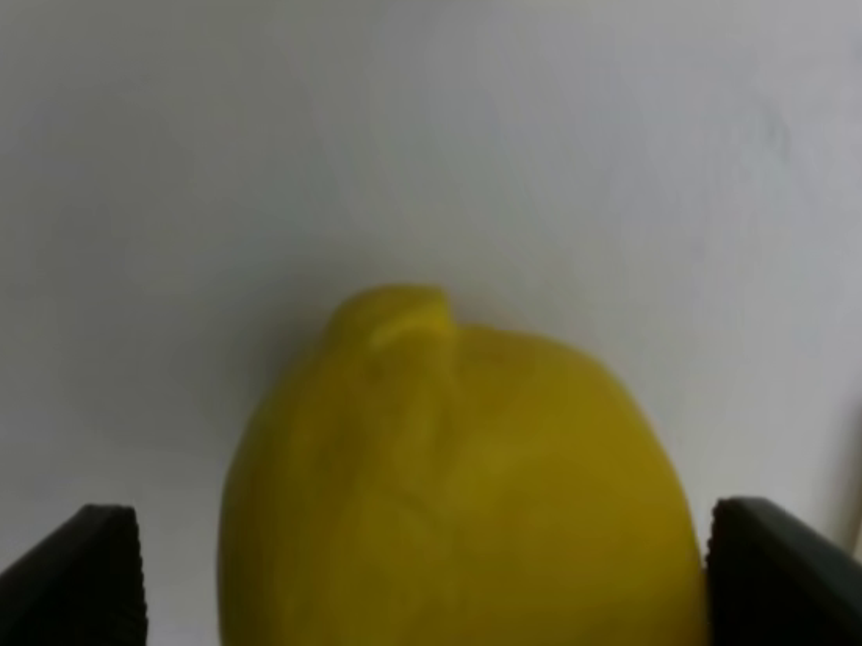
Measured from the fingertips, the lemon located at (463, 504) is 32 mm away.
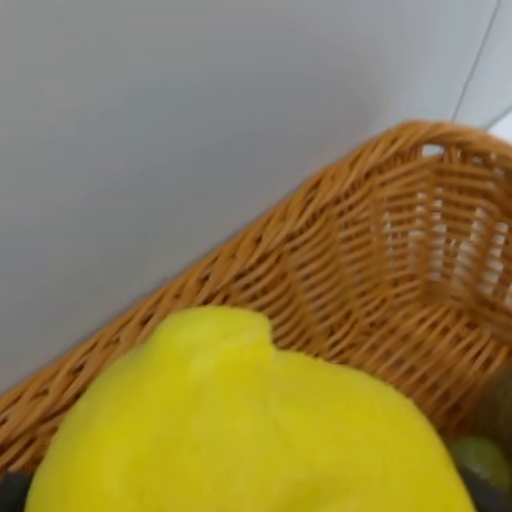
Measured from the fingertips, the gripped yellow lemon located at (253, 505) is 49 mm away.
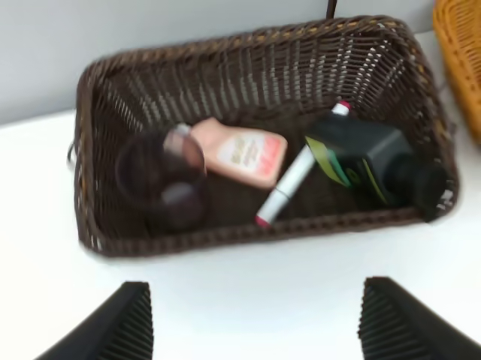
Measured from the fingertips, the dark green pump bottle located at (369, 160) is 239 mm away.
